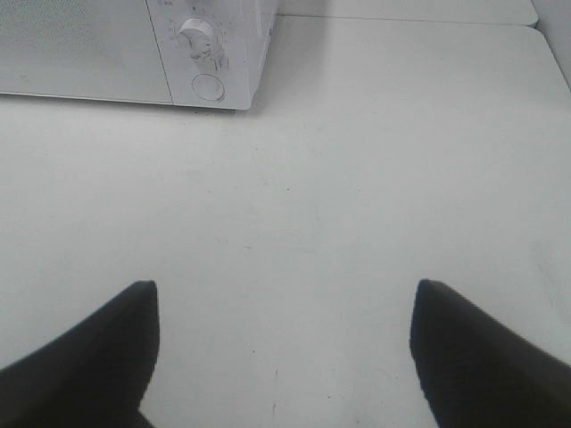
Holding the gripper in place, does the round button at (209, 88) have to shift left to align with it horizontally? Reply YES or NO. NO
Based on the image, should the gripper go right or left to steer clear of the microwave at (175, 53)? Right
